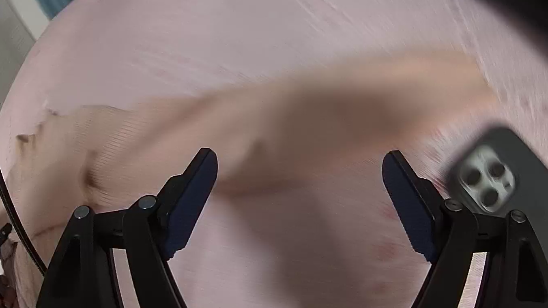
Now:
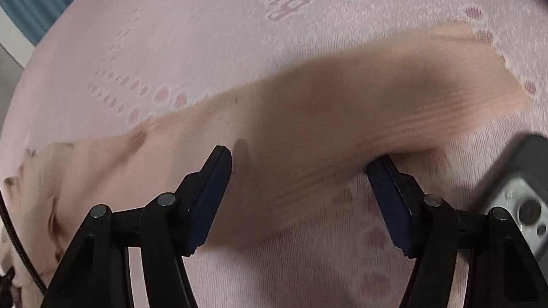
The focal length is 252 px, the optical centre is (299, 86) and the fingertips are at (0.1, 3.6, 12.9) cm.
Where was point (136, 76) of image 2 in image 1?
[186, 54]
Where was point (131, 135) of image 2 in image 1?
[185, 104]
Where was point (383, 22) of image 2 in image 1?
[399, 36]
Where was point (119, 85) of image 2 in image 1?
[168, 60]
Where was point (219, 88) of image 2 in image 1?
[273, 70]
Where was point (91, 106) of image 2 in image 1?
[136, 76]
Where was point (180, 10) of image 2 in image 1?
[229, 6]
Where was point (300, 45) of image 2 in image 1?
[336, 45]
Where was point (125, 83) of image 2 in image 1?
[174, 59]
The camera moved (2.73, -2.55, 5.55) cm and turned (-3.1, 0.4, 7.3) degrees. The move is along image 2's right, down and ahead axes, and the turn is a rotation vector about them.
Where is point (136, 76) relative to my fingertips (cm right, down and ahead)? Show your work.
In image 1: (186, 54)
Lens distortion: too large to triangulate
Depth by eye ≈ 21.7 cm
Right of the camera ≈ -16.6 cm
Down from the camera ≈ -1.1 cm
From the fingertips = (right, down, depth) − fingertips = (-16.6, -1.1, 21.7) − (0.1, 3.6, 12.9) = (-16.7, -4.7, 8.8) cm
Between the fingers? no
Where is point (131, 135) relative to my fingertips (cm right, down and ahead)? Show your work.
In image 1: (185, 104)
Lens distortion: too large to triangulate
Depth by eye ≈ 18.1 cm
Right of the camera ≈ -14.6 cm
Down from the camera ≈ 4.2 cm
From the fingertips = (right, down, depth) − fingertips = (-14.6, 4.2, 18.1) − (0.1, 3.6, 12.9) = (-14.7, 0.6, 5.2) cm
Between the fingers? no
